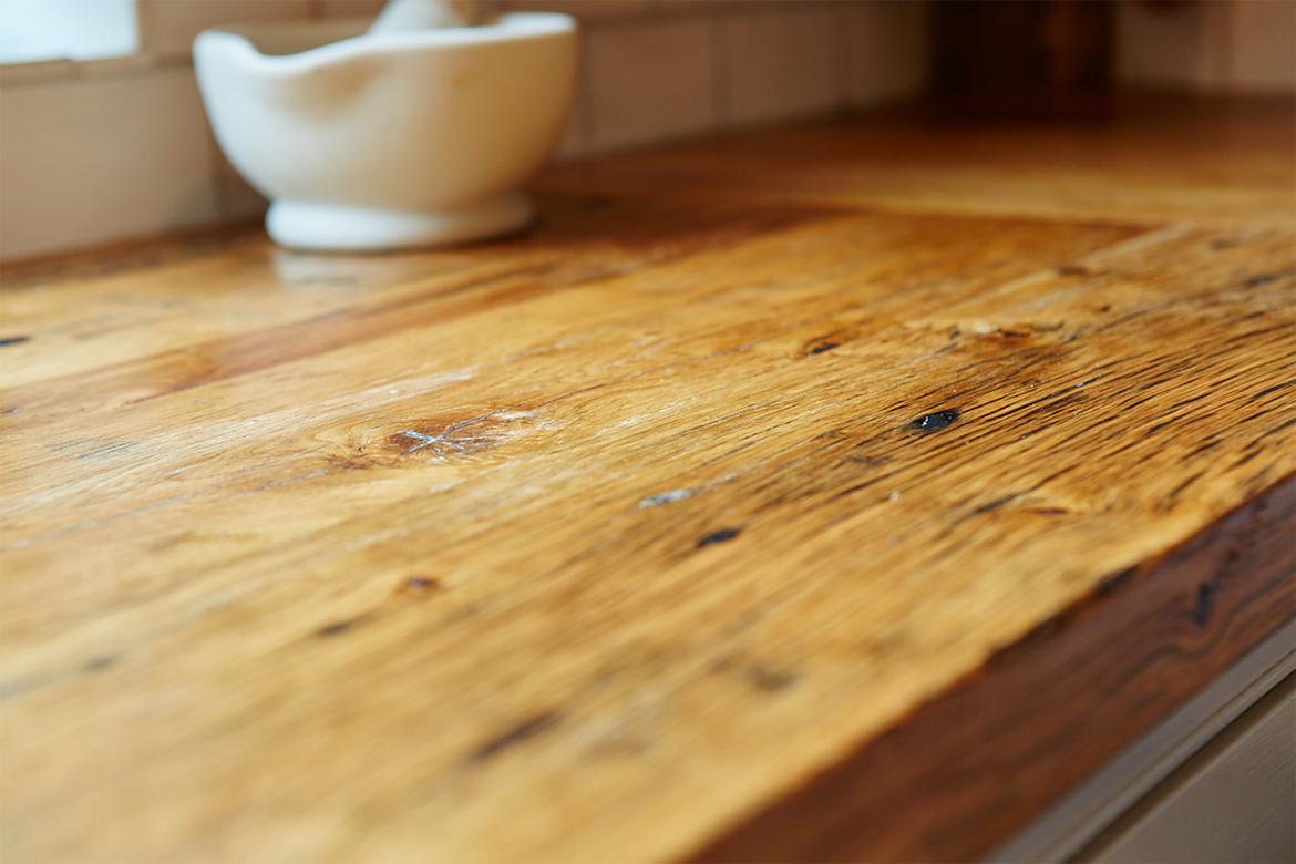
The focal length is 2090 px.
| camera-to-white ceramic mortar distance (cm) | 76 |
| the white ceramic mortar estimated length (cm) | 13 |
